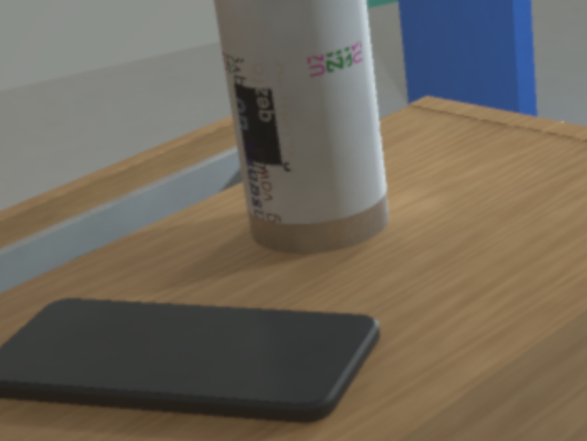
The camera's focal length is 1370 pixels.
The distance between the lens and the phone @ x=182, y=359 is 21 inches.
The distance between the lens and the spot at x=241, y=14 is 23 inches.
The distance between the lens and the spot at x=512, y=371 is 20 inches.
